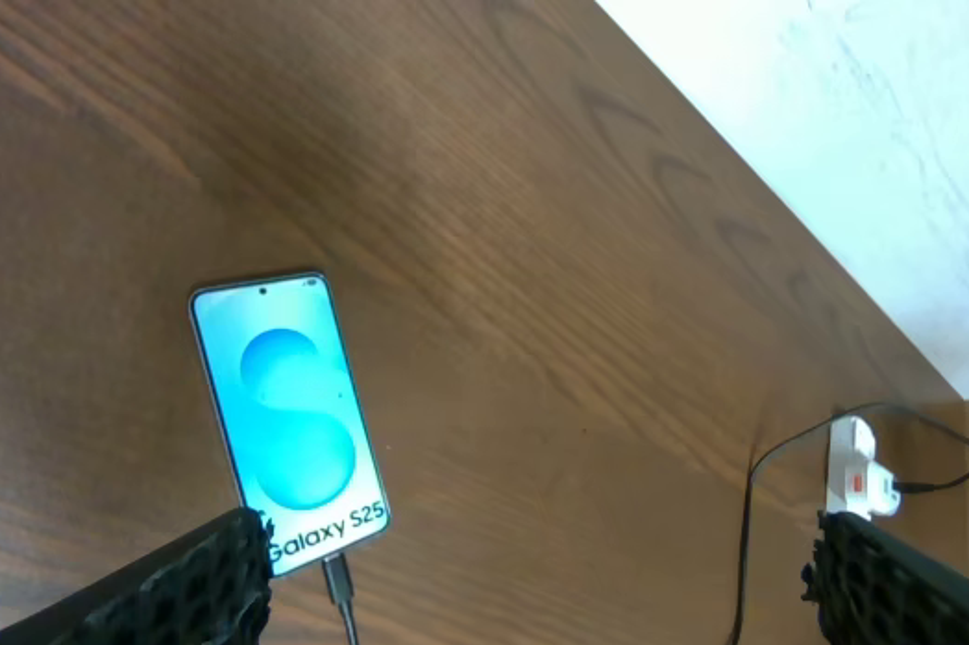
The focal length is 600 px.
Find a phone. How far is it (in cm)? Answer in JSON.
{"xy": [265, 320], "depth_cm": 30.5}
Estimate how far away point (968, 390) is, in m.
0.983
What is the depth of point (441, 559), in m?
0.355
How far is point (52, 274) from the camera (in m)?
0.260
